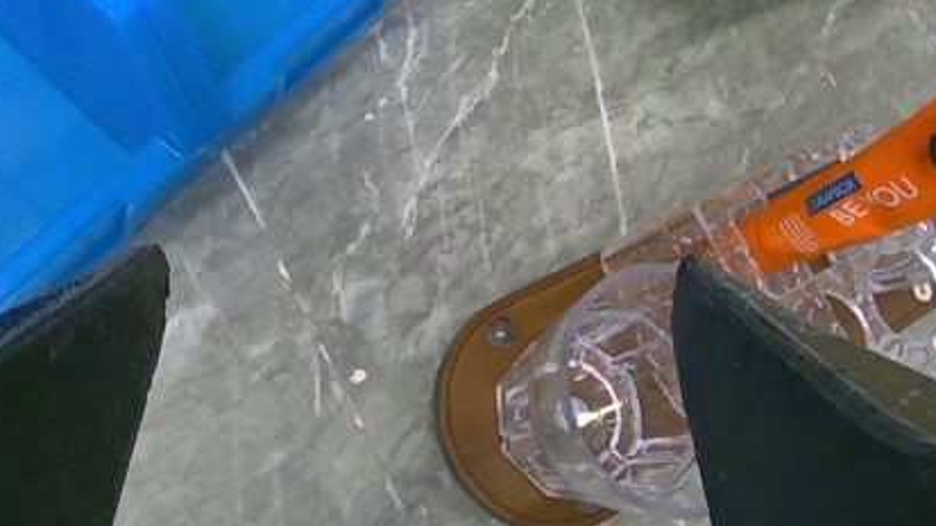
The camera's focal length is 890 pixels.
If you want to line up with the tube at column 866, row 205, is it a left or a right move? The answer is right.
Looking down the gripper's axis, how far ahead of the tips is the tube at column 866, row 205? Still 12.5 cm.
